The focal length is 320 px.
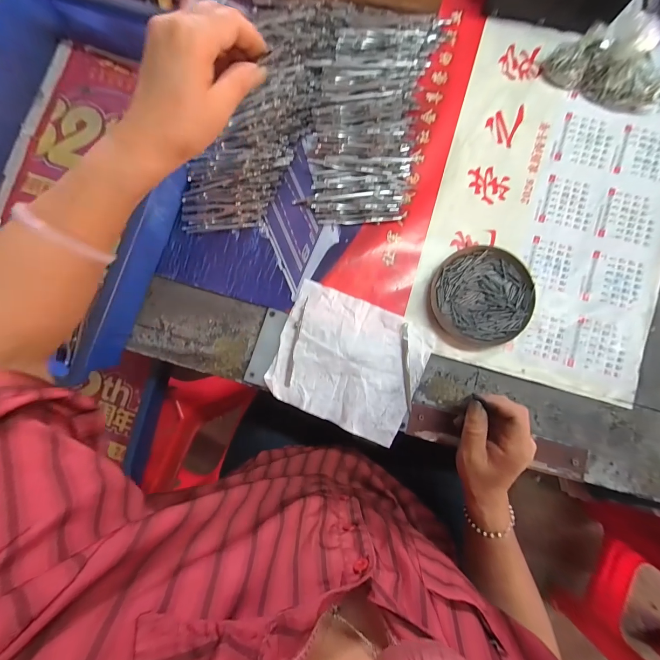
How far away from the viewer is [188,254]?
0.415 meters

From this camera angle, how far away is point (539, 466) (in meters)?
0.362

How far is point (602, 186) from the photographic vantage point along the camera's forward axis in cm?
39.2

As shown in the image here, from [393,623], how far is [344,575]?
44 millimetres

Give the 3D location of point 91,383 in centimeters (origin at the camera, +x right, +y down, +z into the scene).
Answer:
(-44.6, 10.0, 59.0)

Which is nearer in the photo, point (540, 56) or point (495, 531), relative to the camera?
point (495, 531)

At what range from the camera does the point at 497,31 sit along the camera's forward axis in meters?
0.410

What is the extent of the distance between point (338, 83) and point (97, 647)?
1.729ft

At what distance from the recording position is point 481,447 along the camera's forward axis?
310mm

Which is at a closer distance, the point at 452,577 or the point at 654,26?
the point at 452,577

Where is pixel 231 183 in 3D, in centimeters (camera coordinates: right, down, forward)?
(-12.5, -18.6, 40.0)

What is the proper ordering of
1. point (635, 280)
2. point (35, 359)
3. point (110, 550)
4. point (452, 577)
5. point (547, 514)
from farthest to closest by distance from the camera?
point (547, 514), point (635, 280), point (452, 577), point (35, 359), point (110, 550)

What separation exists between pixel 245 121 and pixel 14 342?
33.2 centimetres

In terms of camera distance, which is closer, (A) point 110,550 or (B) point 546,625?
(A) point 110,550

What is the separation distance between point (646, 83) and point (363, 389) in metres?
0.487

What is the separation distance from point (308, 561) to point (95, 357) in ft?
0.988

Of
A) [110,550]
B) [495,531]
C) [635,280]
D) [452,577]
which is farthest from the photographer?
[635,280]

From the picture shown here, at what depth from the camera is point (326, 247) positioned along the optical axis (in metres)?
0.404

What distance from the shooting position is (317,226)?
1.337ft

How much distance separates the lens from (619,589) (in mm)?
816

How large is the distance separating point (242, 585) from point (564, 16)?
687mm

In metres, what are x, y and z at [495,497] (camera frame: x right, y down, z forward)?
(0.169, 0.171, 0.322)

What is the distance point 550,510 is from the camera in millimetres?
1001
